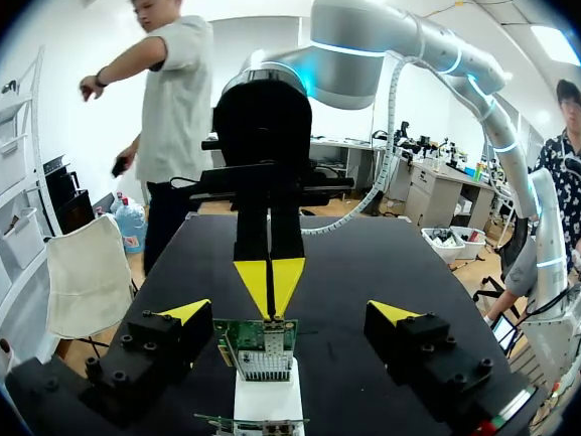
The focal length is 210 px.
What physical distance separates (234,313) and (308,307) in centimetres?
12.2

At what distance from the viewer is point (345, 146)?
227.7 cm

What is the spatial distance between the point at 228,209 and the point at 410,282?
2.242 m

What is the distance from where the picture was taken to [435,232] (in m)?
1.636

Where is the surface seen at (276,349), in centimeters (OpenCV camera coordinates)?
(-1.2, 11.1, 15.4)

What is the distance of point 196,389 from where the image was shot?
0.183 m

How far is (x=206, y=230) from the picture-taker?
1.707 ft

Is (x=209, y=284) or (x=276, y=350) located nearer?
(x=276, y=350)

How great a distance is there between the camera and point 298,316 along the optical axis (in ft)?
1.007

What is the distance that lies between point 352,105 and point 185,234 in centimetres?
47.4

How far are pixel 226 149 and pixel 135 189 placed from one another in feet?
8.981

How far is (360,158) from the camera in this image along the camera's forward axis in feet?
8.667

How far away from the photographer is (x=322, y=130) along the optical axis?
266.9cm

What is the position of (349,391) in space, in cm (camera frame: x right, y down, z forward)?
(7.7, 21.9, 19.4)

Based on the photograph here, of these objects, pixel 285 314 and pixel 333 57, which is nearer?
pixel 333 57

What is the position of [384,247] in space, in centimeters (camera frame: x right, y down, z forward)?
(23.1, 7.0, 48.4)

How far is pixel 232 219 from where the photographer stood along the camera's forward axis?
0.583 metres

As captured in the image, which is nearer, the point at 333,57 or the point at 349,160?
the point at 333,57

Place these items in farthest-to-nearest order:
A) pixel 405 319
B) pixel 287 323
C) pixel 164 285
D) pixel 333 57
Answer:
pixel 164 285, pixel 333 57, pixel 287 323, pixel 405 319

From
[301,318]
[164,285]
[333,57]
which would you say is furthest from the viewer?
[164,285]

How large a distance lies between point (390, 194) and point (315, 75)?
8.473 ft

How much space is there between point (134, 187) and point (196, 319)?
2.792 m

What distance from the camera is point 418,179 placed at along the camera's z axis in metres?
1.709
